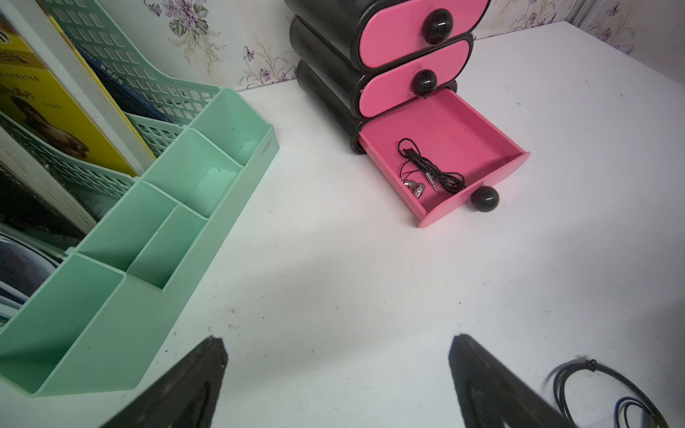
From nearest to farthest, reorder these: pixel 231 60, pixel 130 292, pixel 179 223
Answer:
1. pixel 130 292
2. pixel 179 223
3. pixel 231 60

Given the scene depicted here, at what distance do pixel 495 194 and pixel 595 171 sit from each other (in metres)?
0.19

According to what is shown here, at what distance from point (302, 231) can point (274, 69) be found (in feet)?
1.20

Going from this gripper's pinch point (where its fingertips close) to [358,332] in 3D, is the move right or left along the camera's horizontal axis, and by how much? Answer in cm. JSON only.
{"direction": "right", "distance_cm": 2.1}

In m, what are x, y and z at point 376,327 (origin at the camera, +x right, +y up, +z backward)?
(0.040, -0.113, -0.250)

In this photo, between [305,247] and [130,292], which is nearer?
[130,292]

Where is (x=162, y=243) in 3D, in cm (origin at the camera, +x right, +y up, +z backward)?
(-18.5, -3.2, -25.4)

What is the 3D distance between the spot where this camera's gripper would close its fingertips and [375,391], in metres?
0.17

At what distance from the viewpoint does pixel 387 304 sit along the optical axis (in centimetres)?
26.1

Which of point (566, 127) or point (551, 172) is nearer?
point (551, 172)

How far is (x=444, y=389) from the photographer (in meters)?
0.22

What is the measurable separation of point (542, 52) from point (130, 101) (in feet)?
2.47

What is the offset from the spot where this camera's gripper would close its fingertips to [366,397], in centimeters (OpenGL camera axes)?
(2.6, -11.0, -12.6)

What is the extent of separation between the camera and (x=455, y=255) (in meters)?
0.29

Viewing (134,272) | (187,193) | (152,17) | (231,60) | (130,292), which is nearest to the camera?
(130,292)

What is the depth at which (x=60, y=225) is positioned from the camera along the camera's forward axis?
0.959ft

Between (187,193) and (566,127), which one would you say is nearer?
(187,193)

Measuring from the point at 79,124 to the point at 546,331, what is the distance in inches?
21.53

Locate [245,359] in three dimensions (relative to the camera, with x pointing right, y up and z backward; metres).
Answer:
(-0.092, -0.139, -0.240)

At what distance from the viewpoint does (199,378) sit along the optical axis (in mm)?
80

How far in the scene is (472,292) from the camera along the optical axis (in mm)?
264

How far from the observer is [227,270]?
288mm

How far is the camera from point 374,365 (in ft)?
0.77

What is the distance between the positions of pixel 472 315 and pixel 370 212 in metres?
0.16

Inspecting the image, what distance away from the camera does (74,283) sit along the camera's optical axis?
21.0cm

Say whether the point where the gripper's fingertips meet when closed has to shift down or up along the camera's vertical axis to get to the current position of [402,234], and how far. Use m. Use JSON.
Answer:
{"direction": "up", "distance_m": 0.023}

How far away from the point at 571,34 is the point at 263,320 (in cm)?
81.9
